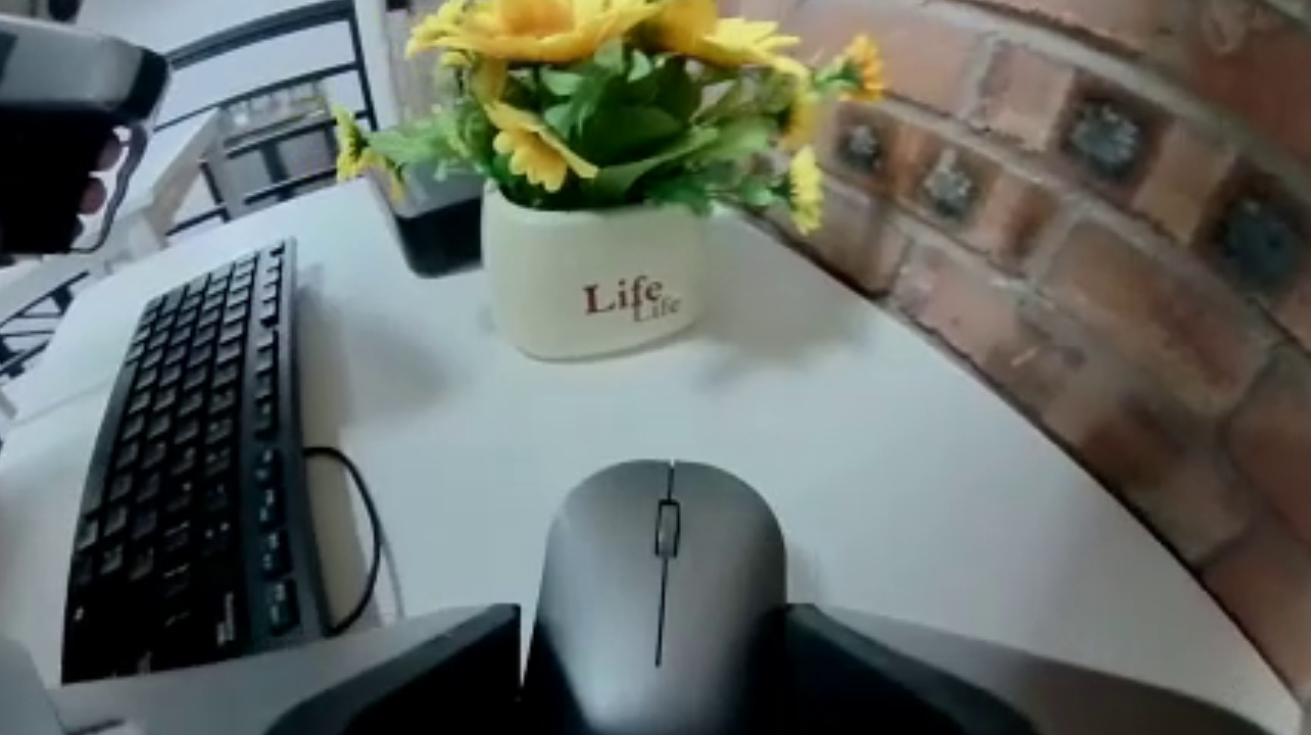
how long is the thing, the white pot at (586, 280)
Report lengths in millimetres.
Around 110 mm

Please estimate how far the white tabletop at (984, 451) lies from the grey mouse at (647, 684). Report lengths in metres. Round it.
Around 0.21 m

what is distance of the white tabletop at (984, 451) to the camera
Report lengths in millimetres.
Around 200 mm

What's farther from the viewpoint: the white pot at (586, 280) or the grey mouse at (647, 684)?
The white pot

